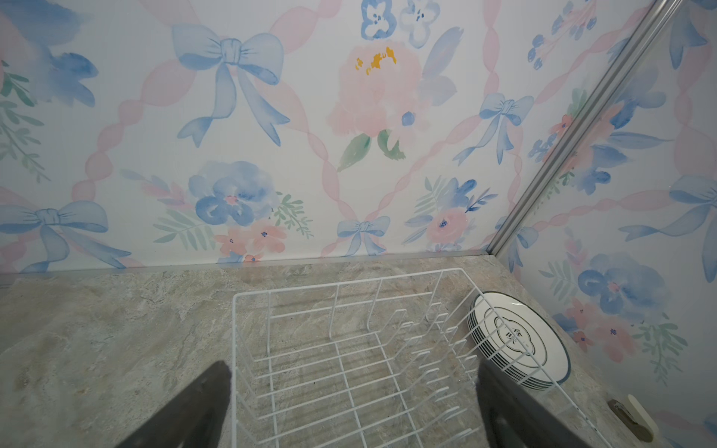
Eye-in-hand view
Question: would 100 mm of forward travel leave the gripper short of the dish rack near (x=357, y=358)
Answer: Yes.

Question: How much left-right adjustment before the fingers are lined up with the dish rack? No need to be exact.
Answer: 12 mm right.

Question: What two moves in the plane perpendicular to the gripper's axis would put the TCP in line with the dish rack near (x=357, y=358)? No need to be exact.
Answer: 12 mm right; 308 mm down.

